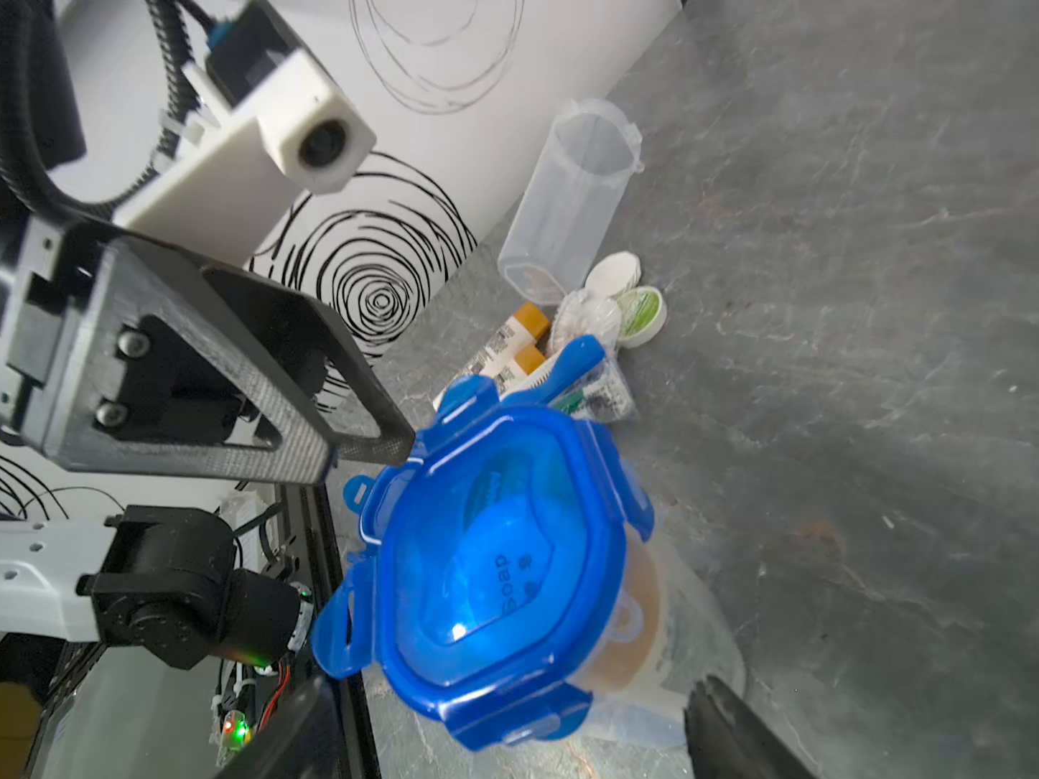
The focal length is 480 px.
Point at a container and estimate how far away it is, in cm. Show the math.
Location: (589, 159)
Endpoints: (530, 182), (610, 222)
Span in pixels = √((610 - 530)² + (222 - 182)²) = 89 px
Real span ≈ 7.5 cm
Depth = focal length × real span / span in pixels = 480 × 7.5 / 89 = 40.4 cm
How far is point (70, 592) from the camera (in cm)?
29.1
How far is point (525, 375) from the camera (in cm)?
37.0
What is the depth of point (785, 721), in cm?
19.2
